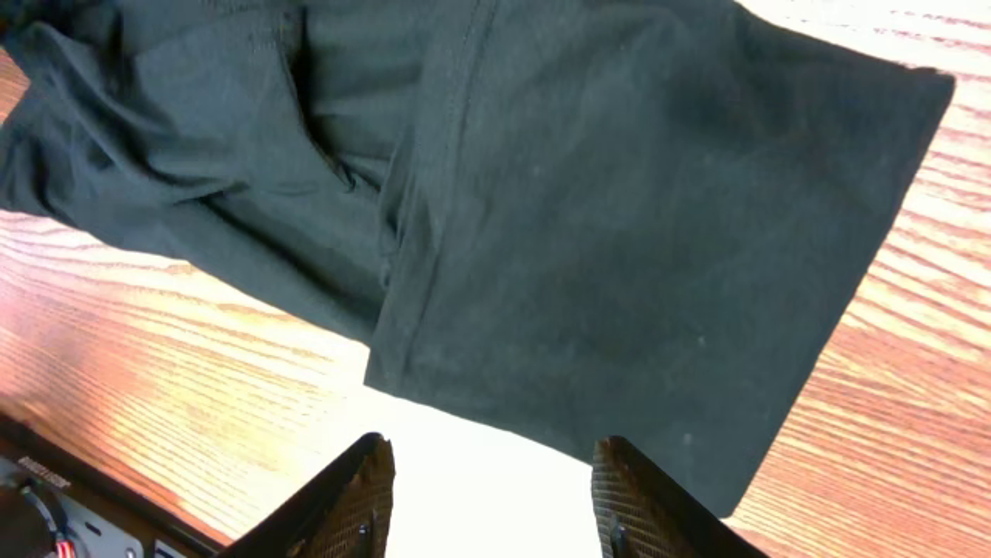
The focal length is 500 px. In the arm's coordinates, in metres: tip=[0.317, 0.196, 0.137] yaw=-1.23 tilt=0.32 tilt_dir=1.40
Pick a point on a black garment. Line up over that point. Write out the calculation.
Black garment: at (617, 225)
Going straight down, the gripper lands at: (582, 271)
Error right in the picture ≈ 0.014 m
Error up in the picture ≈ 0.022 m
Picture right, in the arm's axes = (cos(yaw), sin(yaw)) = (cos(-1.23), sin(-1.23)) = (0.334, -0.942)
Picture up, in the arm's axes = (-sin(yaw), cos(yaw)) = (0.942, 0.334)
Move = error right × picture right + error up × picture up = 0.014 × (0.334, -0.942) + 0.022 × (0.942, 0.334) = (0.025, -0.006) m
Goal = tip + move = (0.317, 0.196) + (0.025, -0.006) = (0.342, 0.190) m
Length of the move = √(0.025² + (-0.006)²) = 0.026 m
Already lined up (within 0.02 m)? 0.026 ≥ 0.02, so no
